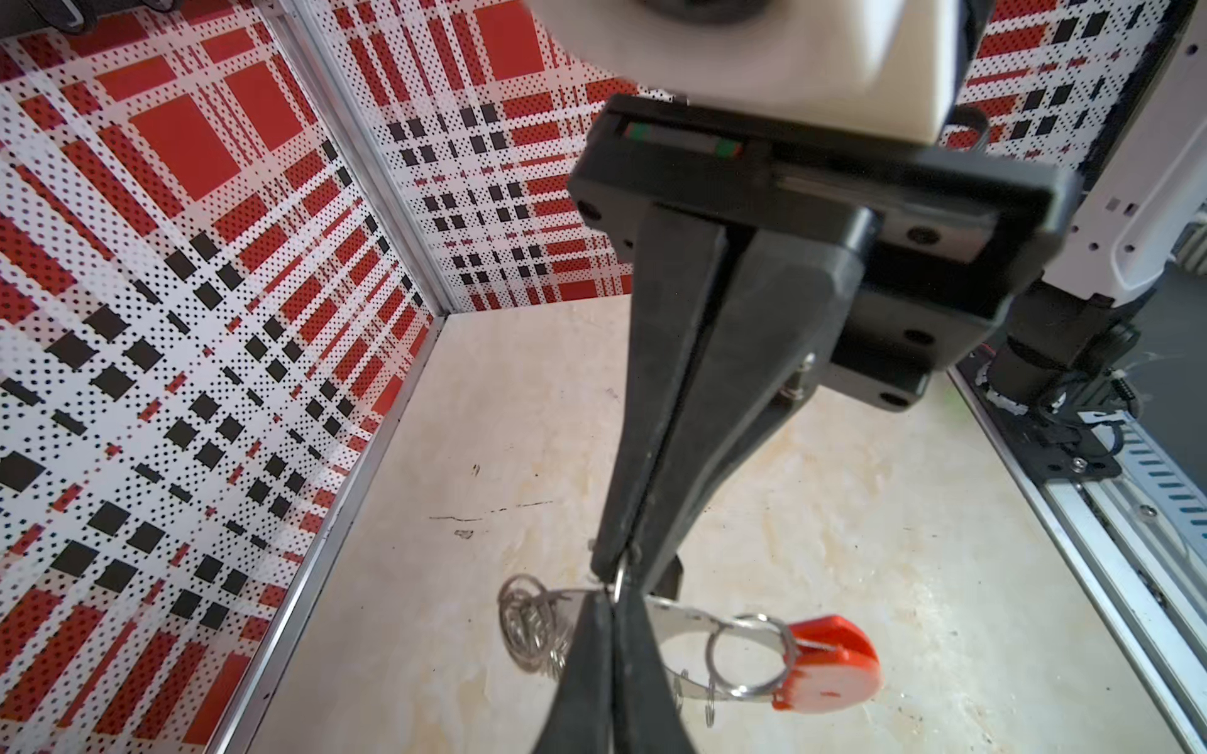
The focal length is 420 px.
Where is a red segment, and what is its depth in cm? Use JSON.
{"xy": [173, 127], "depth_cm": 39.7}
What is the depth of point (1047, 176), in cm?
7.5
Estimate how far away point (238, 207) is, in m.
0.46
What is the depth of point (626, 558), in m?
0.10
